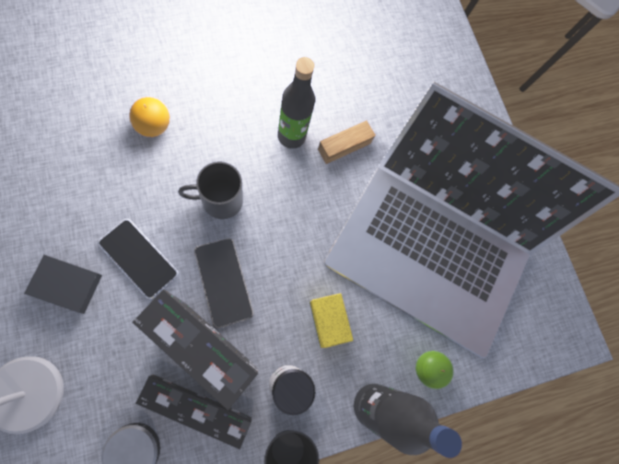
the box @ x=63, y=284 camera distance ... 0.730 meters
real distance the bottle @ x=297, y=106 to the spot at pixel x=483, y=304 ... 0.504 meters
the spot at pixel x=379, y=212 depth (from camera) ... 0.853 meters
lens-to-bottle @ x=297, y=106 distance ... 0.731 meters
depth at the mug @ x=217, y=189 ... 0.831 meters
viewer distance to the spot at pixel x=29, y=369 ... 0.698 meters
